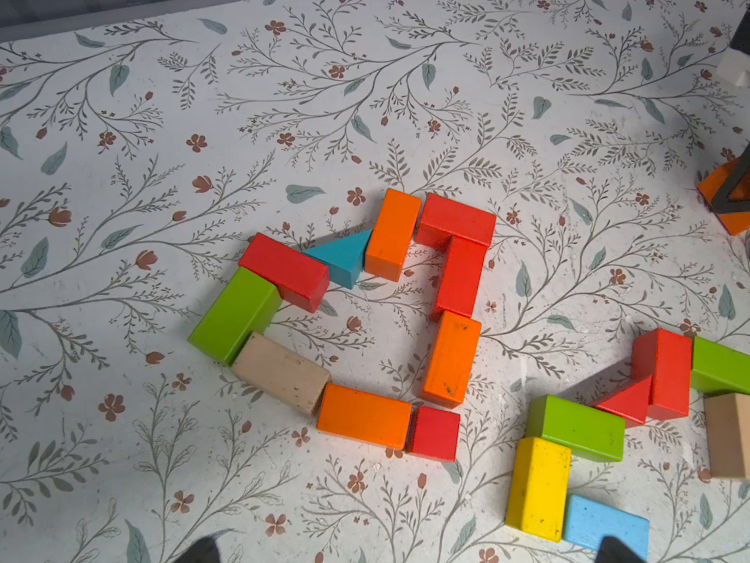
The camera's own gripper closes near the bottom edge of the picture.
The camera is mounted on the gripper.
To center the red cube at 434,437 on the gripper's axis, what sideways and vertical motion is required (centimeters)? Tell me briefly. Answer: Shift 1.9 cm to the right and 8.1 cm down.
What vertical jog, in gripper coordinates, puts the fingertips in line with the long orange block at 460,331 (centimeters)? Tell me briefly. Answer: Move 3.3 cm down.
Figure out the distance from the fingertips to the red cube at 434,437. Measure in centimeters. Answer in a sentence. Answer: The gap between the jaw tips and the red cube at 434,437 is about 16.0 cm.
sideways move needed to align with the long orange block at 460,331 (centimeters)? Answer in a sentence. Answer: Seen from the wrist camera, the long orange block at 460,331 is offset from the fingertips by 4.0 cm to the right.
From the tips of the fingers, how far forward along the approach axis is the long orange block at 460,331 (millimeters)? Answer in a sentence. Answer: The forward distance from the fingertips along the tool axis to the long orange block at 460,331 is 187 mm.
